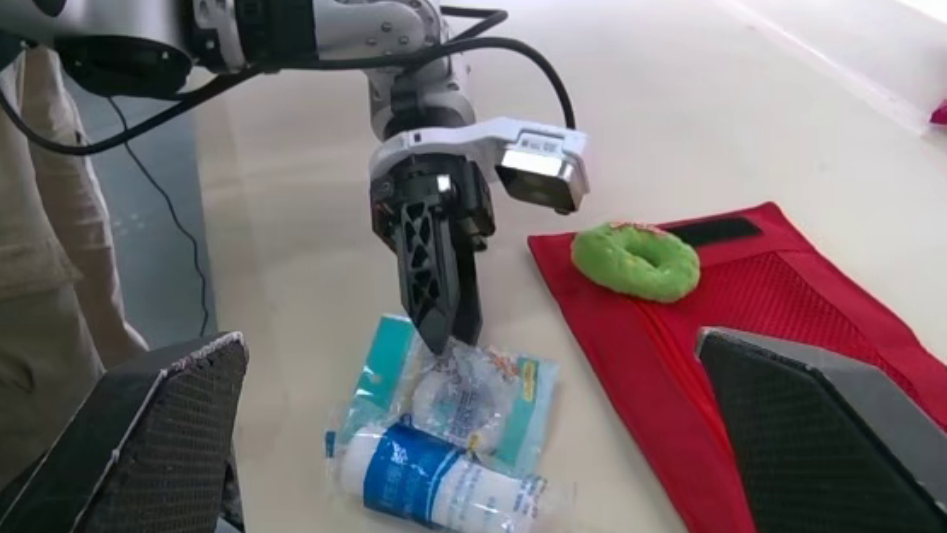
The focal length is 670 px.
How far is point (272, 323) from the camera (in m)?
0.39
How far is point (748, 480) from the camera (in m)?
0.09
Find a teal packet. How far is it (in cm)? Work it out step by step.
Pixel: (478, 398)
Opposite edges: (359, 378), (549, 414)
Size in the image = sqrt((549 - 359)^2 + (414 - 378)^2) = 193 px
Physical size: about 9.8 cm
Depth = focal length * physical size / size in the image = 670 * 9.8 / 193 = 34.0 cm
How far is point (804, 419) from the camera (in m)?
0.07
